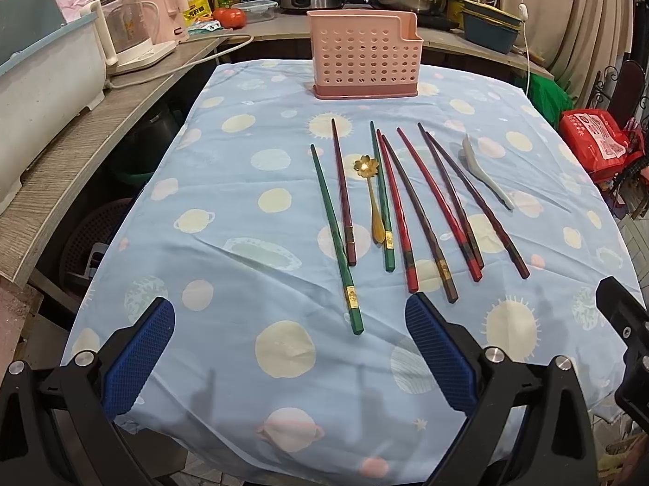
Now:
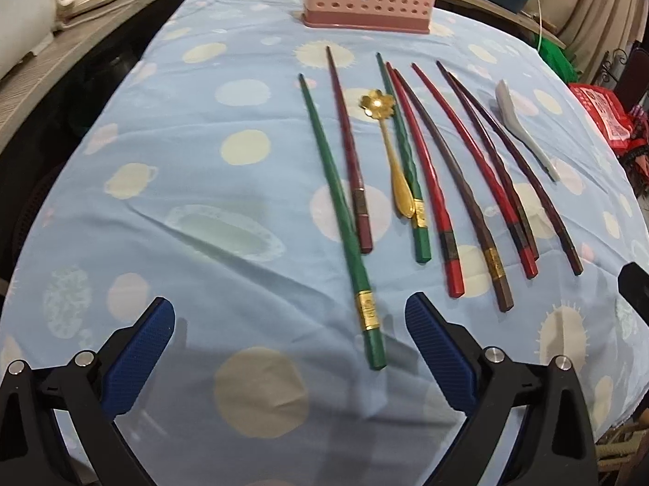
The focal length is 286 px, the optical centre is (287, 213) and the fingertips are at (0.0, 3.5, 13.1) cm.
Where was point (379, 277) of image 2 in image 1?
[360, 279]
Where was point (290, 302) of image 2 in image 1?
[303, 293]
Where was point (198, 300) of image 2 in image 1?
[244, 294]
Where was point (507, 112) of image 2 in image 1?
[470, 160]
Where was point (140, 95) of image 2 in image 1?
[190, 157]
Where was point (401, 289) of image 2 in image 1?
[374, 287]
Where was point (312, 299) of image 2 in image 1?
[318, 291]
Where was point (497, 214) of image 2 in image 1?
[451, 238]
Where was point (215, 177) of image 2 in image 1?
[254, 220]
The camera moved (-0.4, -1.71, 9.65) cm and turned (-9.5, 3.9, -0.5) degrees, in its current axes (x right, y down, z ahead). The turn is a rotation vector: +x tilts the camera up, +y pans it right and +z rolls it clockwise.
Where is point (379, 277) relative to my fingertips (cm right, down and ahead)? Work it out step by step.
In image 1: (360, 279)
Lens distortion: small
Corrected for the turn = (360, 279) rotated by (9.5, -3.9, 0.5) degrees = (338, 230)
Parallax in y = 230 − 277 = -47 px
Pixels from centre = 230 − 213 = 17 px
Depth = (focal length × move down − pixels from centre × move ahead) ÷ parallax = (286 × (-1.71) − 17 × 9.65) ÷ (-47) = (-489.06 − 164.05) ÷ (-47) = -653.11 ÷ (-47) = 13.9 cm
Right of the camera ≈ 4.7 cm
Down from the camera ≈ 3.3 cm
From the fingertips = (right, down, depth) − fingertips = (4.7, 3.3, 13.9) − (0.0, 3.5, 13.1) = (4.7, -0.2, 0.8) cm
Is that point where the fingertips would close? maybe
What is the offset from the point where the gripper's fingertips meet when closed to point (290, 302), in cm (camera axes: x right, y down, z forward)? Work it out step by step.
In image 1: (303, 293)
Lens distortion: small
Corrected for the turn = (303, 293) rotated by (9.5, -3.9, 0.5) degrees = (283, 244)
Parallax in y = 244 − 302 = -58 px
Pixels from centre = 244 − 213 = 31 px
Depth = (focal length × move down − pixels from centre × move ahead) ÷ parallax = (286 × (-1.71) − 31 × 9.65) ÷ (-58) = (-489.06 − 299.15) ÷ (-58) = -788.21 ÷ (-58) = 13.6 cm
Right of the camera ≈ 0.1 cm
Down from the camera ≈ 4.4 cm
From the fingertips = (right, down, depth) − fingertips = (0.1, 4.4, 13.6) − (0.0, 3.5, 13.1) = (0.1, 0.9, 0.5) cm
Is that point where the fingertips would close? maybe
